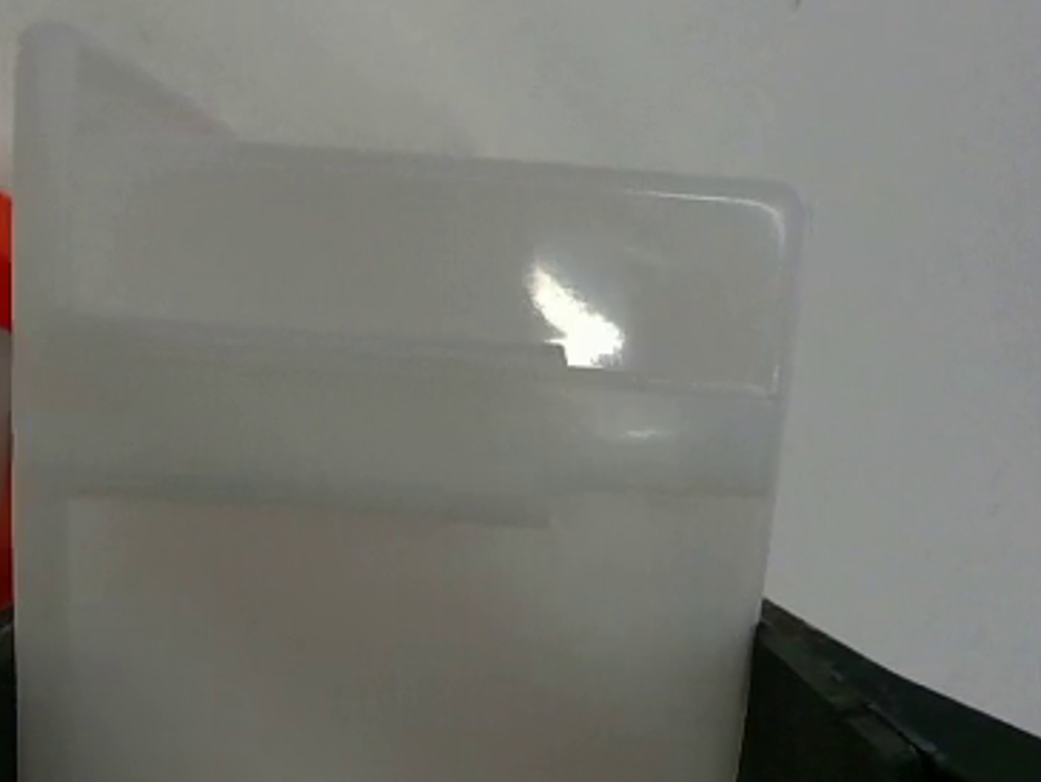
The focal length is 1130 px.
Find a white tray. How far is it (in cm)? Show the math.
Pixel: (397, 489)
Edge pixels: (18, 583), (762, 583)
Size in the image = 762 - 18 = 744 px
Real size ≈ 7.7 cm
Distance = focal length · real size / size in the image = 1130 · 7.7 / 744 = 11.7 cm
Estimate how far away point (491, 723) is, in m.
0.116
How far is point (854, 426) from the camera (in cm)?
37.1
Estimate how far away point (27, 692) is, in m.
0.119
